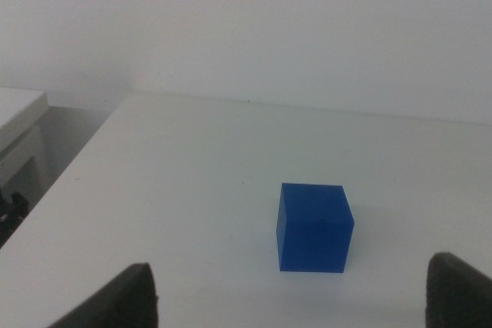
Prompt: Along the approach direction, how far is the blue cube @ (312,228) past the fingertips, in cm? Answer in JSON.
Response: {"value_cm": 18.2}

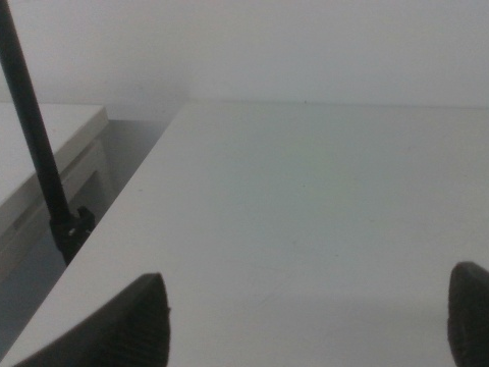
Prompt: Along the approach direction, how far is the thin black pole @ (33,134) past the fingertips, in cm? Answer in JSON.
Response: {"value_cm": 31.7}

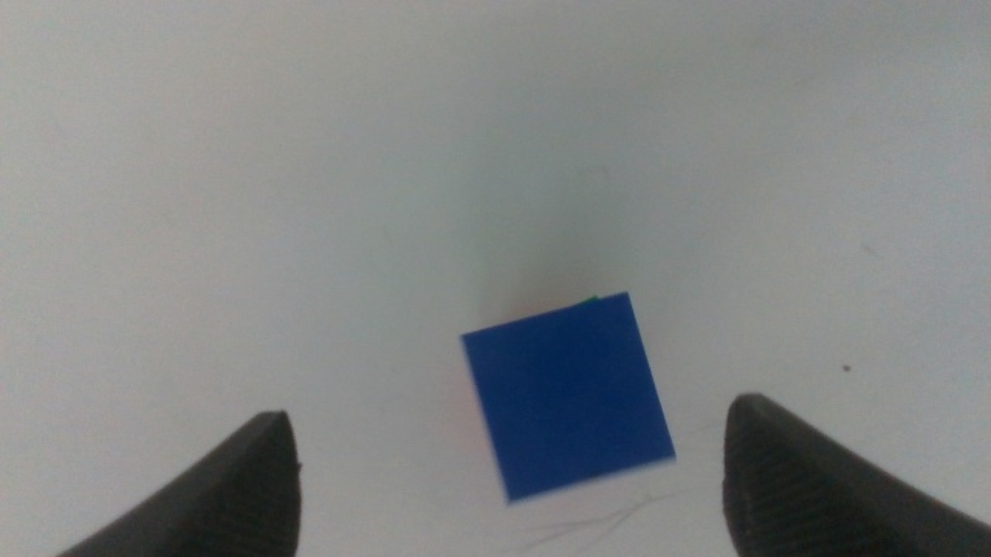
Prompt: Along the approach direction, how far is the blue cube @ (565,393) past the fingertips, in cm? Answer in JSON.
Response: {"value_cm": 8.1}

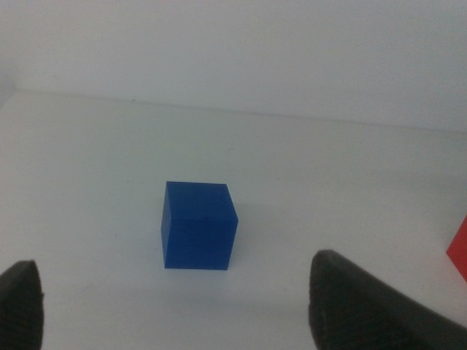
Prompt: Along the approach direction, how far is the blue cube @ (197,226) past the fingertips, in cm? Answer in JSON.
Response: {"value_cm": 18.2}

